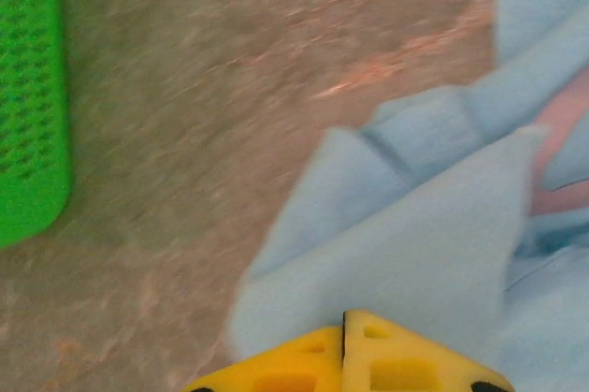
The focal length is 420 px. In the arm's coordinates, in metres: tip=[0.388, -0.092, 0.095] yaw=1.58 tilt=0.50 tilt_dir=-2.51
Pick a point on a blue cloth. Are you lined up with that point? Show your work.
Blue cloth: pixel (404, 223)
Going straight down, the gripper lands at: (372, 299)
Gap right in the picture ≈ 0.007 m
Gap up in the picture ≈ 0.020 m
Picture right, in the arm's axes = (cos(yaw), sin(yaw)) = (cos(1.58), sin(1.58)) = (-0.009, 1.000)
Picture up, in the arm's axes = (-sin(yaw), cos(yaw)) = (-1.000, -0.009)
Move = gap right * picture right + gap up * picture up = 0.007 * (-0.009, 1.000) + 0.020 * (-1.000, -0.009) = (-0.020, 0.007) m
Target = tip + move = (0.388, -0.092) + (-0.020, 0.007) = (0.368, -0.085) m
Distance to move = sqrt((-0.020)^2 + 0.007^2) = 0.021 m
Lined up (within 0.02 m)? 0.021 >= 0.02, so no
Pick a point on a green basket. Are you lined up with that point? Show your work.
Green basket: pixel (34, 148)
Going straight down, the gripper lands at: (372, 299)
Gap right in the picture ≈ -0.189 m
Gap up in the picture ≈ 0.048 m
Picture right, in the arm's axes = (cos(yaw), sin(yaw)) = (cos(1.58), sin(1.58)) = (-0.009, 1.000)
Picture up, in the arm's axes = (-sin(yaw), cos(yaw)) = (-1.000, -0.009)
Move = gap right * picture right + gap up * picture up = -0.189 * (-0.009, 1.000) + 0.048 * (-1.000, -0.009) = (-0.046, -0.189) m
Target = tip + move = (0.388, -0.092) + (-0.046, -0.189) = (0.342, -0.281) m
Distance to move = sqrt((-0.046)^2 + (-0.189)^2) = 0.195 m
Lined up (within 0.02 m)? 0.195 >= 0.02, so no
